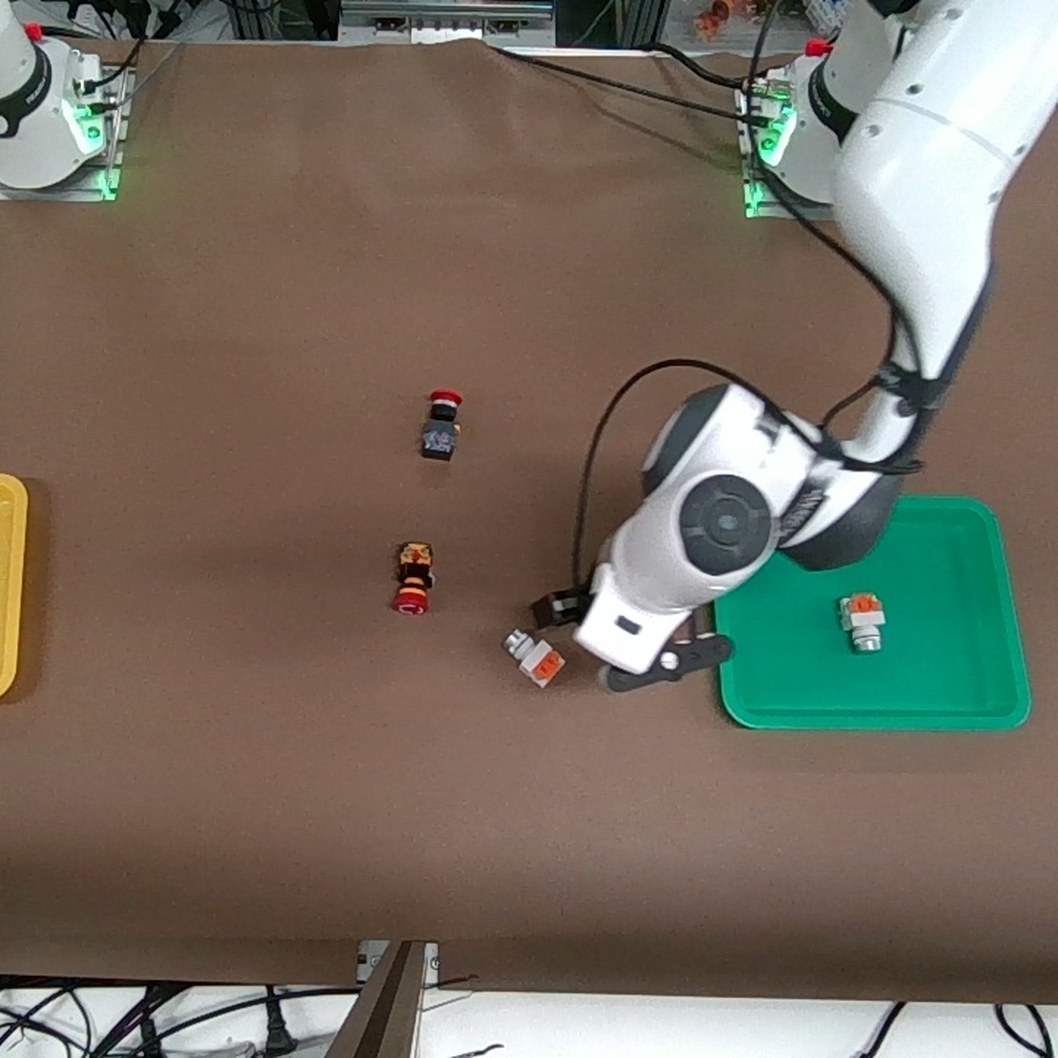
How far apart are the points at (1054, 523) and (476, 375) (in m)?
0.696
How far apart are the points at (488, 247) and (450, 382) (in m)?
0.193
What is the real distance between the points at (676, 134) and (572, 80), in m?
0.160
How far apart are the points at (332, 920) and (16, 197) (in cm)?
98.2
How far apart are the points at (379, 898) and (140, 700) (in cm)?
33.2
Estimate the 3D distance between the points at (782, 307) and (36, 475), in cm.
93.5
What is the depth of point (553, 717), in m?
1.038
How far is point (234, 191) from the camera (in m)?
1.259
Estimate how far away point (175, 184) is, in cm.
126.4
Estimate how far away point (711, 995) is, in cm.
95.4
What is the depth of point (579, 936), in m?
0.969
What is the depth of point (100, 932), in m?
0.966
